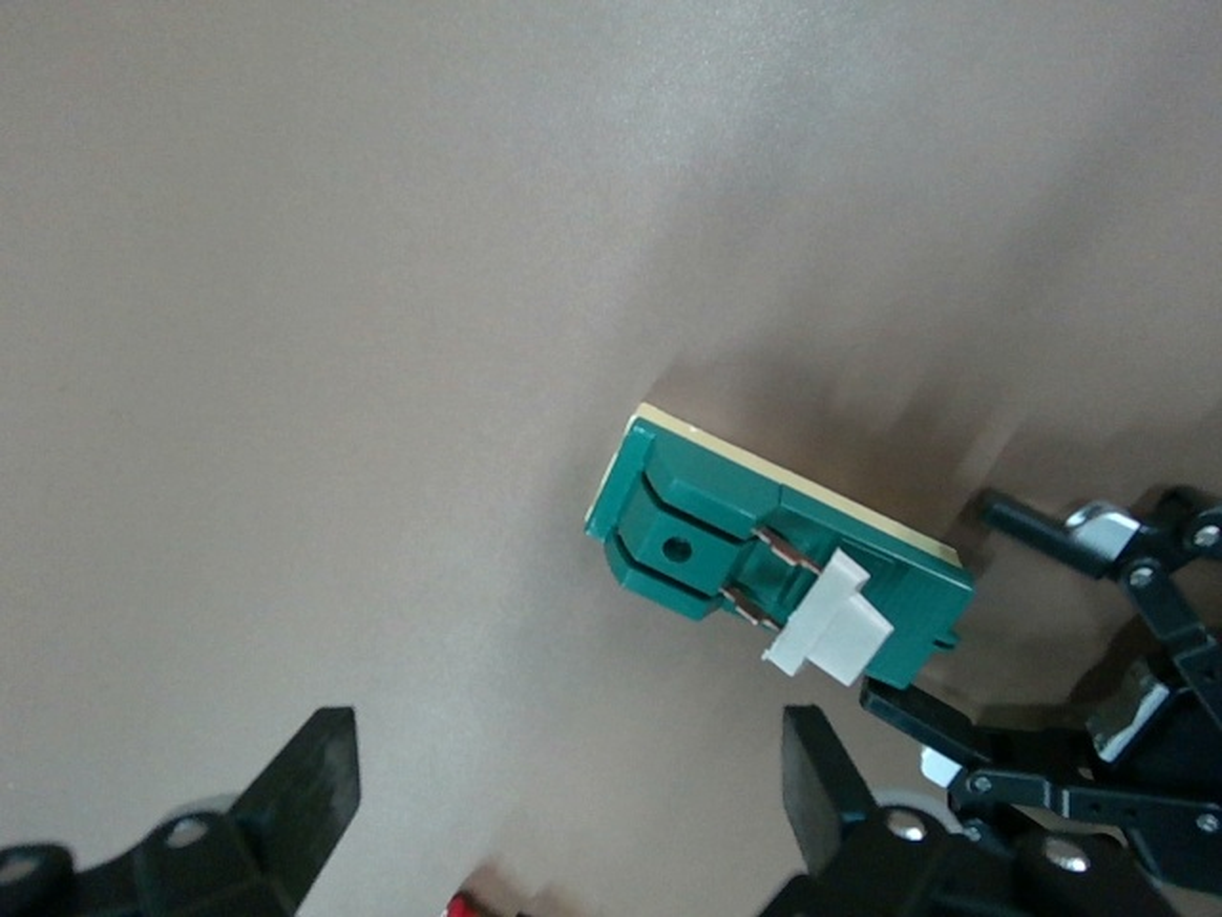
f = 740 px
sensor-to-small narrow dark-green load switch at pixel 707,526 distance	216 millimetres
the small narrow dark-green load switch at pixel 707,526 actual length	120 millimetres
